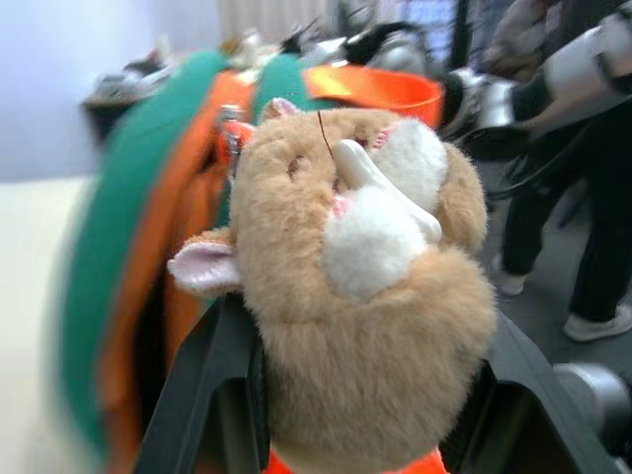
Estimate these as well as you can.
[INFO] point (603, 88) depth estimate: 30.9cm
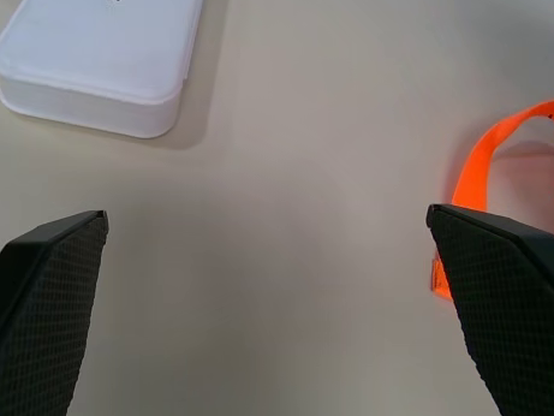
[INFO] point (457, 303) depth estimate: 9.7cm
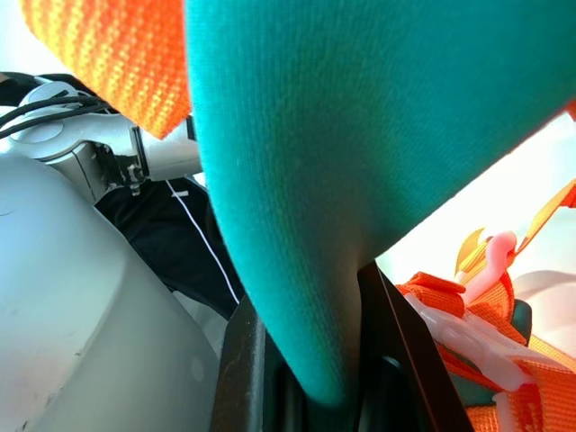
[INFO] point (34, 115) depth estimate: 27.6cm
